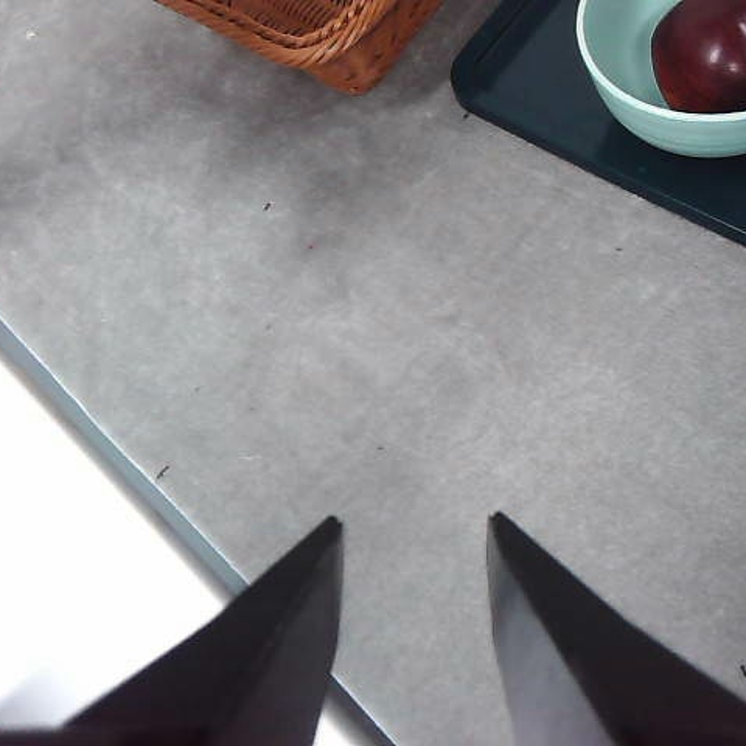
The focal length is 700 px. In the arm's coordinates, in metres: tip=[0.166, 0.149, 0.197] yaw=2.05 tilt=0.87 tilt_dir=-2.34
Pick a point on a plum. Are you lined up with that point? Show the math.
Plum: at (734, 52)
Where the gripper would land, going straight down: (565, 632)
Error right in the image ≈ 0.093 m
Error up in the image ≈ 0.209 m
Image right, in the arm's axes = (cos(yaw), sin(yaw)) = (cos(2.05), sin(2.05)) = (-0.461, 0.887)
Image up, in the arm's axes = (-sin(yaw), cos(yaw)) = (-0.887, -0.461)
Move = error right * image right + error up * image up = 0.093 * (-0.461, 0.887) + 0.209 * (-0.887, -0.461) = (-0.228, -0.014) m
Target = tip + move = (0.166, 0.149) + (-0.228, -0.014) = (-0.062, 0.135) m
Length of the move = sqrt((-0.228)^2 + (-0.014)^2) = 0.228 m
Lined up (within 0.02 m)? 0.228 >= 0.02, so no
